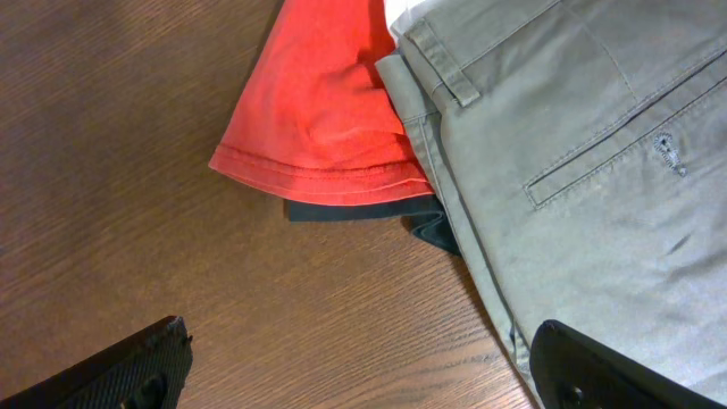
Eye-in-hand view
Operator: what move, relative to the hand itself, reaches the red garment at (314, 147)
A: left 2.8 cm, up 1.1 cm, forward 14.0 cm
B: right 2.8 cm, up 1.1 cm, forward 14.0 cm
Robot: A
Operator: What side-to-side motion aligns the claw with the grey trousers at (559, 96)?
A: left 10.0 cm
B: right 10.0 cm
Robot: B
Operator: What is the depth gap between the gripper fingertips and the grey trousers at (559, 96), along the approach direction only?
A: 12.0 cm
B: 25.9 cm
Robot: A
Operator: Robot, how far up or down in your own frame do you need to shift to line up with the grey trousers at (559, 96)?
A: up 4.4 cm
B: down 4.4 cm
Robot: A
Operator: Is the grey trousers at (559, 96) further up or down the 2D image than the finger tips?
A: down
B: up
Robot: B
